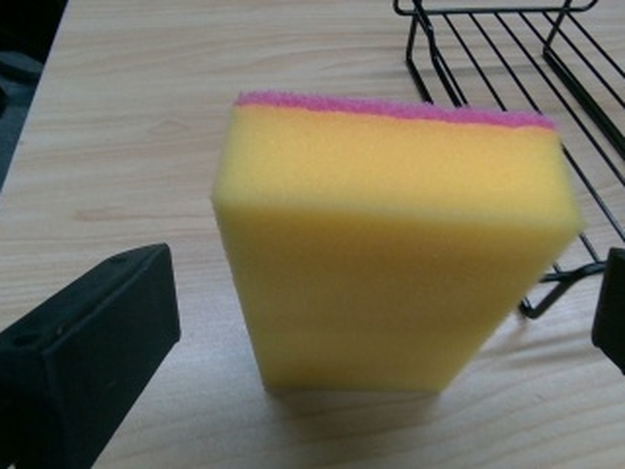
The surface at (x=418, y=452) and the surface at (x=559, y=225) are four inches apart.
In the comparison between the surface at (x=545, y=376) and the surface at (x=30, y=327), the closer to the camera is the surface at (x=30, y=327).
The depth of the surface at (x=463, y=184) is three inches.
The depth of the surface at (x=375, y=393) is six inches.
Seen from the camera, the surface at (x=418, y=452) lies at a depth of six inches.
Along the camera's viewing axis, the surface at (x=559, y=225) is three inches out.
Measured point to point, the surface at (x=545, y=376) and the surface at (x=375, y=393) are three inches apart.
